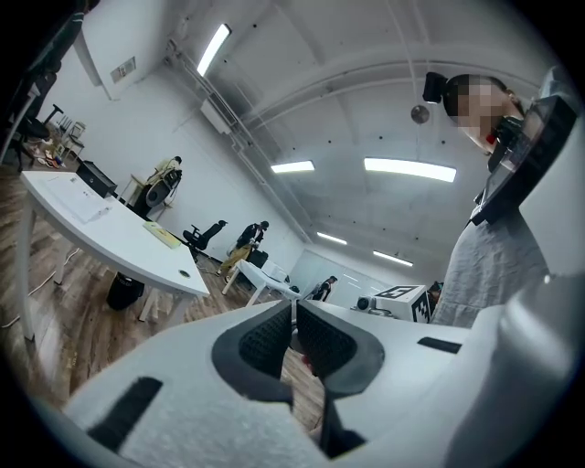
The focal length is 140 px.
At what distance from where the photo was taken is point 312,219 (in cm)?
612.1

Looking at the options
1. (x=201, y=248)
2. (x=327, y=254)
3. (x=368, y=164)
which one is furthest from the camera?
(x=327, y=254)

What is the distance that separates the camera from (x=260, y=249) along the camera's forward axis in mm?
4996

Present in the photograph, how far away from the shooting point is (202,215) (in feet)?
10.942

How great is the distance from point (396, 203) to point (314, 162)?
228.8cm

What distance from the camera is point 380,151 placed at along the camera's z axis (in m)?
2.099

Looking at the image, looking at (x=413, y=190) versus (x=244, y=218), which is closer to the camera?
(x=413, y=190)

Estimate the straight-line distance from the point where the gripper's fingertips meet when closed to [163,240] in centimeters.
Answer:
92.1

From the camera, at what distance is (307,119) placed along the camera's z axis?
7.595ft

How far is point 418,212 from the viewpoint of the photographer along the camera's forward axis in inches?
103.92

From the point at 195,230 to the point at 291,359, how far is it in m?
3.218

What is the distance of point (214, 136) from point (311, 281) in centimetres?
587.5

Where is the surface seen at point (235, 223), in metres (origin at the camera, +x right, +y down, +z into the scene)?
(-1.745, -0.297, 4.082)

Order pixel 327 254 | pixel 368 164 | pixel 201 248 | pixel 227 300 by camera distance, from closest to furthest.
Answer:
pixel 368 164, pixel 227 300, pixel 201 248, pixel 327 254

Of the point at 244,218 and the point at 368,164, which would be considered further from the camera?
the point at 244,218

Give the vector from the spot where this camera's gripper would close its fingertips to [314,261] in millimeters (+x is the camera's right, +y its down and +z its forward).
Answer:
(971, 1189, 5751)

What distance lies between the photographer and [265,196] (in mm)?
4615

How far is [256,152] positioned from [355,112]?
273.9 cm

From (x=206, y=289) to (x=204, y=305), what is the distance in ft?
4.734

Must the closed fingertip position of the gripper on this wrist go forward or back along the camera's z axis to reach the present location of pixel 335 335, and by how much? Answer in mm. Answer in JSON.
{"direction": "back", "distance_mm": 42}

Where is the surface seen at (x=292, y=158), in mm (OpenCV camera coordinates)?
(22, -2092, 3609)

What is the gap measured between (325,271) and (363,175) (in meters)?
3.825

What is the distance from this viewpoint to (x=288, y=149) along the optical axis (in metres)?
3.389

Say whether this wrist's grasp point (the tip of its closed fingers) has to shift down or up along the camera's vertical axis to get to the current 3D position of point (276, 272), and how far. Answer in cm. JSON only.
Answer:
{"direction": "down", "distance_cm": 68.7}

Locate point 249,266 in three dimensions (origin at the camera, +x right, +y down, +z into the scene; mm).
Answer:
(-707, 560, 2238)

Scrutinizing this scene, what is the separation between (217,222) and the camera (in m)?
3.679
